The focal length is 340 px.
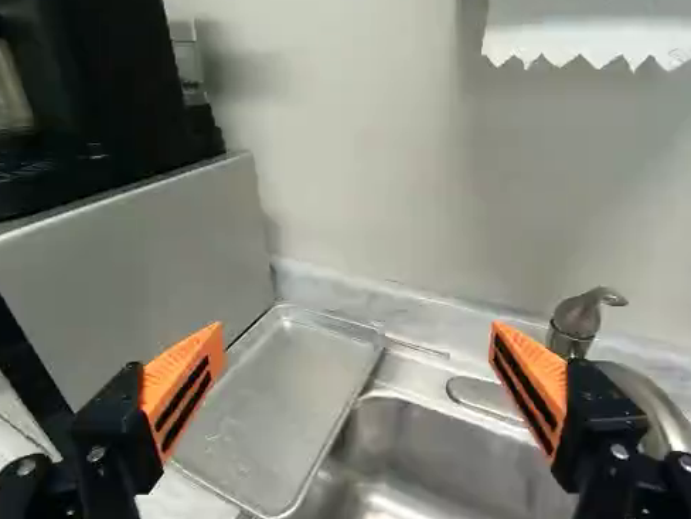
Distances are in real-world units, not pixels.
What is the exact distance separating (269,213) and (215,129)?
193mm

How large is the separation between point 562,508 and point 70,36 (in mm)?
796

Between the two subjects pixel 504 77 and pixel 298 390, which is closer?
pixel 504 77

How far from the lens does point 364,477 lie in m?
0.556

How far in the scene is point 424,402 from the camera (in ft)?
1.651

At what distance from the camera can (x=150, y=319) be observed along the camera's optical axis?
1.382 ft

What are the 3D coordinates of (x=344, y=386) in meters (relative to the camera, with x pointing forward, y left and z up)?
(0.525, 0.001, -0.197)

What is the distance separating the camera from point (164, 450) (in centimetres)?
13.0

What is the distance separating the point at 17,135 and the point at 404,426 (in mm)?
628

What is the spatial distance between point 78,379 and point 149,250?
0.491 ft

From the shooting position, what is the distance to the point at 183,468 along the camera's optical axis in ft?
1.362

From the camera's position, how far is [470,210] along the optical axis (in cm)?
49.4

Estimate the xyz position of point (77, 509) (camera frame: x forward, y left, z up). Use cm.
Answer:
(10.9, 8.7, -8.1)

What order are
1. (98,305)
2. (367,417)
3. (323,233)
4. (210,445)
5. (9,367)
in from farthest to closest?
(323,233)
(367,417)
(210,445)
(98,305)
(9,367)

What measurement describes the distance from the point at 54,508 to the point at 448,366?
20.97 inches

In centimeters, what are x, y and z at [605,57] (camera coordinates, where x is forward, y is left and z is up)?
(21.3, -17.2, 13.4)

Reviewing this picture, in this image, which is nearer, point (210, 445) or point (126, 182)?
point (126, 182)

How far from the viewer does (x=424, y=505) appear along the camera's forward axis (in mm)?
540

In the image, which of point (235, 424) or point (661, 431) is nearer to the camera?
point (661, 431)

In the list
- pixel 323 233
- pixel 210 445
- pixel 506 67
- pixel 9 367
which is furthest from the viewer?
pixel 323 233

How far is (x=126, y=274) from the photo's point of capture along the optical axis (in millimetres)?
380

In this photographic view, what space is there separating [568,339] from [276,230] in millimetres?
509

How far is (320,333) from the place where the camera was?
63.5 centimetres
